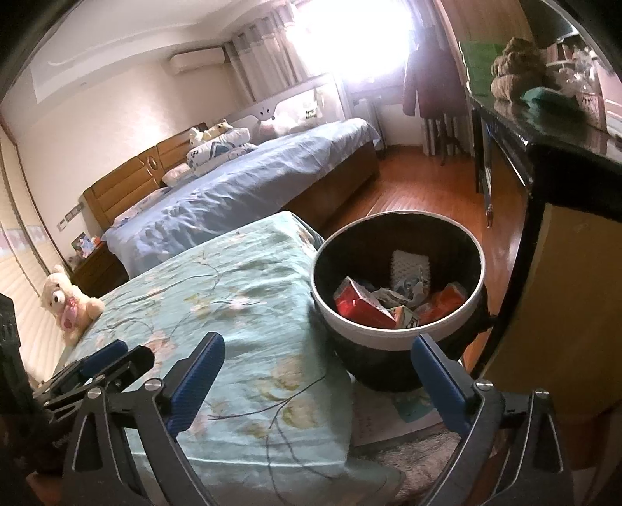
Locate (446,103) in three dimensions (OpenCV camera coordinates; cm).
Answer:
(105.8, -132.2, 138.2)

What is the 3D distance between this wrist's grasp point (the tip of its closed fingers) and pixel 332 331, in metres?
0.113

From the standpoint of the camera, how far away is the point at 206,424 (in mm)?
183

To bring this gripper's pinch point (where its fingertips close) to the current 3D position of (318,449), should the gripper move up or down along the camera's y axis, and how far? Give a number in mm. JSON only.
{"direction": "down", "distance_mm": 107}

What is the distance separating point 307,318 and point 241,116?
2.676 meters

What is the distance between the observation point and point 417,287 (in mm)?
265

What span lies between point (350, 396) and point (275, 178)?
0.906 metres

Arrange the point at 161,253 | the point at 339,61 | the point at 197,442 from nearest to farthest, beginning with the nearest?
the point at 197,442 → the point at 161,253 → the point at 339,61

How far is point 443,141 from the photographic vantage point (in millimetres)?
1803

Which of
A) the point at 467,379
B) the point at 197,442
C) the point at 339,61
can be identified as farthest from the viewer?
the point at 339,61

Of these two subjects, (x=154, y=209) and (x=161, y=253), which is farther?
(x=154, y=209)

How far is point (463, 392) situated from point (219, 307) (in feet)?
1.069

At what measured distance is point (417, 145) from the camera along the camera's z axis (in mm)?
2153

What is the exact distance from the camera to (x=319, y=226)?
4.279 feet

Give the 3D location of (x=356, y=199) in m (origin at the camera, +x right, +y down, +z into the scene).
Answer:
(0.283, -0.477, 1.624)

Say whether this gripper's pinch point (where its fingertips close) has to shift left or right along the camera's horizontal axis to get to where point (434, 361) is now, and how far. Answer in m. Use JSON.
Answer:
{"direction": "right", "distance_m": 0.048}

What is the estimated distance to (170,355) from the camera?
27.7 cm

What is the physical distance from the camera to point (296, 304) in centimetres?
28.6

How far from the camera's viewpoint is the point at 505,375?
256mm

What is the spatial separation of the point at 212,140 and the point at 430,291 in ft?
6.641

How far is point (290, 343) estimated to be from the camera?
0.242 m

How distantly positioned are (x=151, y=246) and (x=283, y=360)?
0.651 meters

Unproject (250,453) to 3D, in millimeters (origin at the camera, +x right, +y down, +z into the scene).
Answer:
(-56, 160, 154)

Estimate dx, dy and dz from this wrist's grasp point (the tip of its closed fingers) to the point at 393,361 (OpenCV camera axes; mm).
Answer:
(71, 52, 76)

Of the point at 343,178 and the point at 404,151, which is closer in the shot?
the point at 343,178

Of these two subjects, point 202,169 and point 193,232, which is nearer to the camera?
point 193,232

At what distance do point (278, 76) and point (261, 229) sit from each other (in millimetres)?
2904
